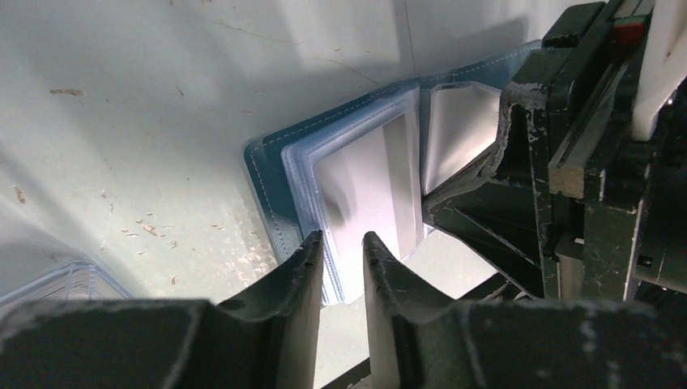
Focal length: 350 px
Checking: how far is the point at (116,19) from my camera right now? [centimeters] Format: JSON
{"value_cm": 9.8}
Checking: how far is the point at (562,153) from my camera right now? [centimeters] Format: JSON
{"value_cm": 8.0}
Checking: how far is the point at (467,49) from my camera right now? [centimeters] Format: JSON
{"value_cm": 16.3}
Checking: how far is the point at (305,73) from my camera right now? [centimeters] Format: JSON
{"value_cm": 13.2}
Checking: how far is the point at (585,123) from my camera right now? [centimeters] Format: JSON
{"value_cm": 8.2}
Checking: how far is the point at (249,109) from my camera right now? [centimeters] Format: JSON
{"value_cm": 12.9}
